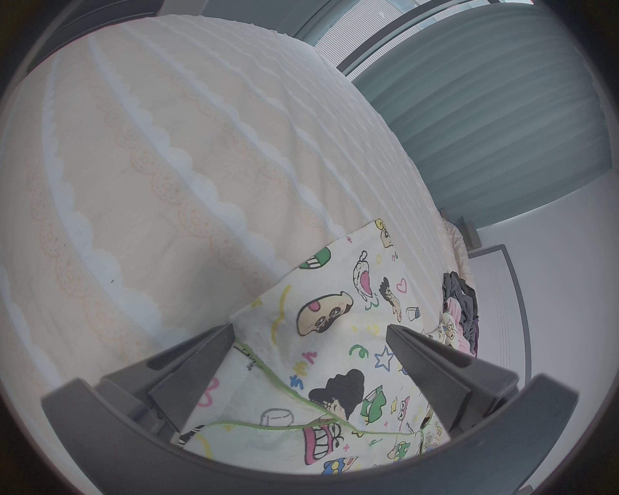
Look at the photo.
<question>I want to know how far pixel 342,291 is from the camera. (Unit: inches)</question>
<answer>It's about 5.5 inches away.</answer>
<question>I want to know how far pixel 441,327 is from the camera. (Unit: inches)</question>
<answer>It's about 13.1 inches away.</answer>
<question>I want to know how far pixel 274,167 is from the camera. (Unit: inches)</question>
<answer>It's about 5.7 inches away.</answer>
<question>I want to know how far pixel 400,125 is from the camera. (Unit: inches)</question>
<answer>It's about 38.4 inches away.</answer>
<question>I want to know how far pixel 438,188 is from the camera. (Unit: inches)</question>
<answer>It's about 46.7 inches away.</answer>
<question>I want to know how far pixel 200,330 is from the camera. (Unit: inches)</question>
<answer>It's about 3.0 inches away.</answer>
